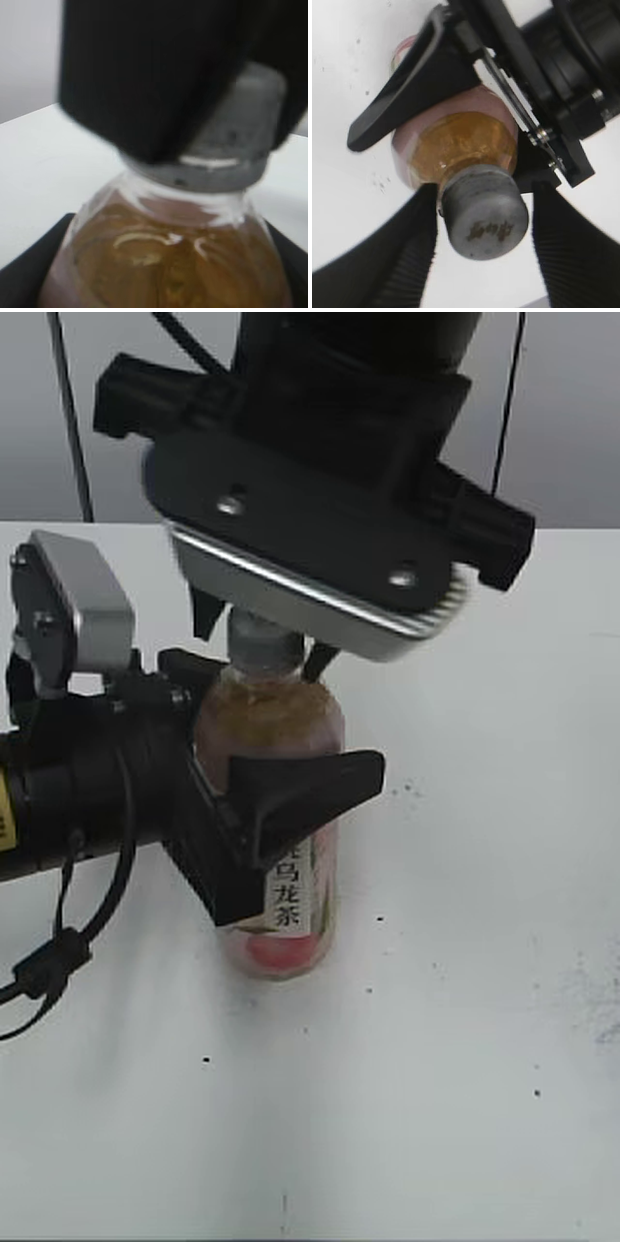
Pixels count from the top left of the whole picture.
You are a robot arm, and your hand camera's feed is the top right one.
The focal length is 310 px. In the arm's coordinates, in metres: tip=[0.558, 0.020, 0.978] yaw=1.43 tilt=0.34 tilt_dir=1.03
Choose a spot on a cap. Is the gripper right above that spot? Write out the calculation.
Cap: pixel (483, 215)
Spot straight below the gripper: (486, 208)
Offset right in the image ≈ -0.005 m
Offset up in the image ≈ 0.009 m, after correcting for the viewing angle (in raw pixels, the point is below the landing spot)
Image right, in the arm's axes = (cos(yaw), sin(yaw)) = (cos(1.43), sin(1.43)) = (0.140, 0.990)
Image up, in the arm's axes = (-sin(yaw), cos(yaw)) = (-0.990, 0.140)
Move = offset right × image right + offset up × image up = -0.005 × (0.140, 0.990) + 0.009 × (-0.990, 0.140) = (-0.010, -0.004) m
New position = tip + move = (0.558, 0.020) + (-0.010, -0.004) = (0.548, 0.016) m
Distance to move = √((-0.010)² + (-0.004)²) = 0.011 m
Lined up (within 0.02 m)? 0.011 < 0.02, so yes
